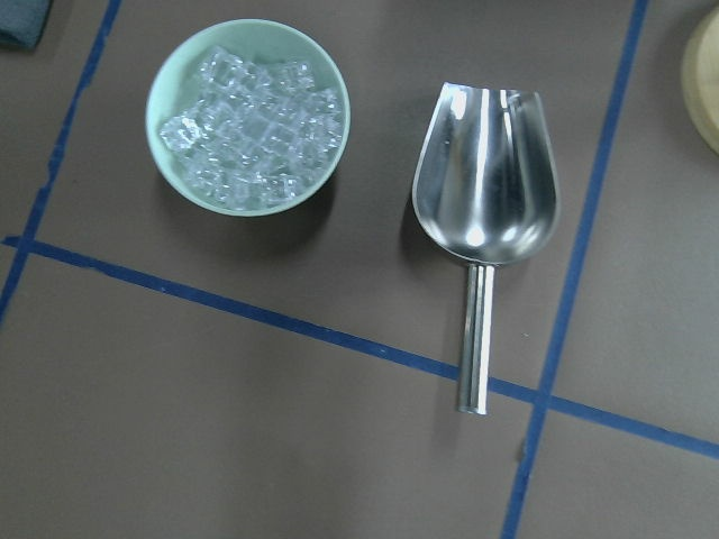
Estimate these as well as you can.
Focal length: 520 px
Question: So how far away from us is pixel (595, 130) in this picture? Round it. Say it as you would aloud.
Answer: Thirty-nine centimetres.

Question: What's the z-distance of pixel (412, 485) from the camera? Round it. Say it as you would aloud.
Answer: Thirty-seven centimetres.

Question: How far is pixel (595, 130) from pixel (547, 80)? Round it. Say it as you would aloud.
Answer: Five centimetres.

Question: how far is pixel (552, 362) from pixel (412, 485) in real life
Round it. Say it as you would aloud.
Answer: Thirteen centimetres.

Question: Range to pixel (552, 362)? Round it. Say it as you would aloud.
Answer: Thirty-seven centimetres.

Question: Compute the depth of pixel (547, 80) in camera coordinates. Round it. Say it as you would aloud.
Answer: Forty centimetres.

